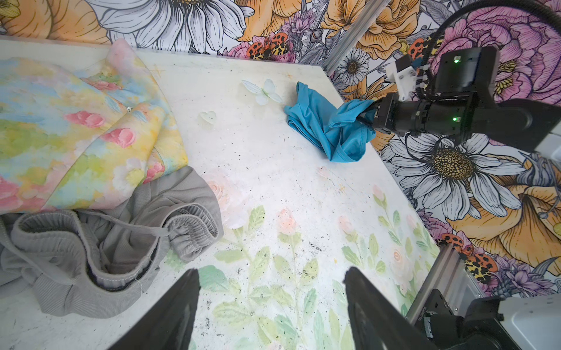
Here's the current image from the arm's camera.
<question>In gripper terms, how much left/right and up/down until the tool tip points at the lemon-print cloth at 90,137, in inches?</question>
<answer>To center the lemon-print cloth at 90,137 on the tool axis, the gripper moves 8.1 inches to the left and 0.6 inches up.</answer>
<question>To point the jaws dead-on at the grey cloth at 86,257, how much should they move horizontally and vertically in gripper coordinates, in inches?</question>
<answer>To center the grey cloth at 86,257 on the tool axis, the gripper moves 7.2 inches to the left and 2.9 inches down.</answer>
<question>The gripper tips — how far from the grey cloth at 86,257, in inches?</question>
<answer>The straight-line distance between the gripper tips and the grey cloth at 86,257 is 8.4 inches.</answer>
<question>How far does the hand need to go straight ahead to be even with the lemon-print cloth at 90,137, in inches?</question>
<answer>Projected onto the approach axis, the distance from the fingertips to the lemon-print cloth at 90,137 comes to 6.2 inches.</answer>
